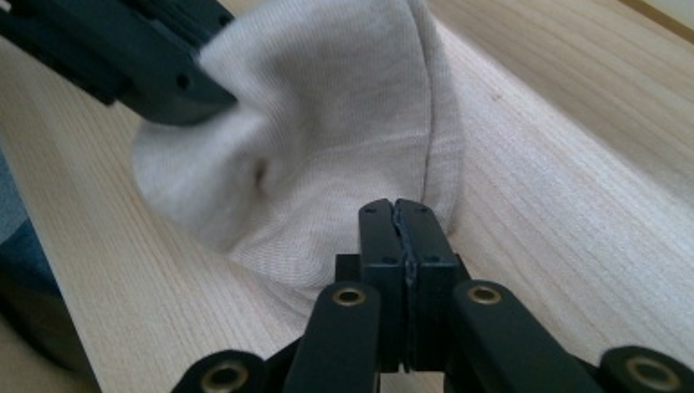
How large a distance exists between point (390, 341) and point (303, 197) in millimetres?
50

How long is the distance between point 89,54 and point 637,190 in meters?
0.139

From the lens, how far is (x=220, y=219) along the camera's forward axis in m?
0.104

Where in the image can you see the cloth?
(337, 123)

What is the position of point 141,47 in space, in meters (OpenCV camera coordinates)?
(-0.039, -0.028, 0.076)

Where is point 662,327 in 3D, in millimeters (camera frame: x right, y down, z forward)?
(81, 34, 97)

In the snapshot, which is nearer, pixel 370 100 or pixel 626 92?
pixel 370 100

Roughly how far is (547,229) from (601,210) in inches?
0.64

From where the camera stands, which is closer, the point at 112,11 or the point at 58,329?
the point at 112,11

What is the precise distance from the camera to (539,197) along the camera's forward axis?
0.377 feet

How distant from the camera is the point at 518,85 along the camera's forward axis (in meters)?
0.128

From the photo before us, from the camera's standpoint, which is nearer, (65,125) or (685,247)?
(685,247)

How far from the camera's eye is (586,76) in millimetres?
124

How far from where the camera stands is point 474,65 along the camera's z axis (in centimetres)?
13.5

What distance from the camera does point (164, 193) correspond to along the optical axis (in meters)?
0.096

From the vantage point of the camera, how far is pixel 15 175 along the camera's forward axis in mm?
166

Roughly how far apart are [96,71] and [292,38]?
39mm

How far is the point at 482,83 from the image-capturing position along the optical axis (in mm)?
132
